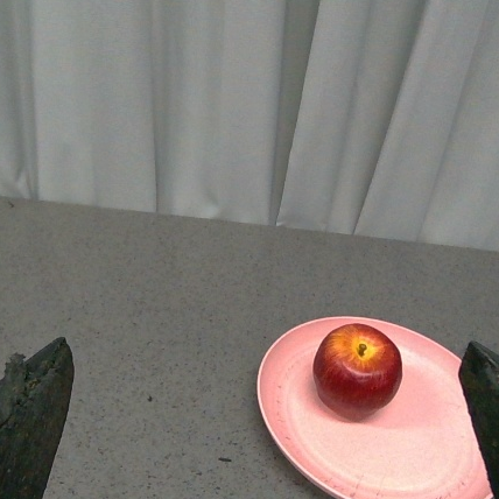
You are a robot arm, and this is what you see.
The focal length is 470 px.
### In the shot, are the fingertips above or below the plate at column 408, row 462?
In the shot, the fingertips are above the plate at column 408, row 462.

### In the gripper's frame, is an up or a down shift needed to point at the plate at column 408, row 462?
It's down.

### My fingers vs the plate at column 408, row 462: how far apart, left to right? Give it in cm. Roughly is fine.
Approximately 15 cm right.

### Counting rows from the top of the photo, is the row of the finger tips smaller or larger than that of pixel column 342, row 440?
The row number is smaller for the finger tips.

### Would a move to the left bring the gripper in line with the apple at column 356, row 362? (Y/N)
N

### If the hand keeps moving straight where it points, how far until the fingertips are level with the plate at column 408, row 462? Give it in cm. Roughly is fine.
Estimated 19 cm.

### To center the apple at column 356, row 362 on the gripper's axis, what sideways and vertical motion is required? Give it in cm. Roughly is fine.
You'd move 11 cm right and 21 cm down.

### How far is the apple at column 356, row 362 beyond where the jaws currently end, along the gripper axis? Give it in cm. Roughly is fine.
About 23 cm along the axis.

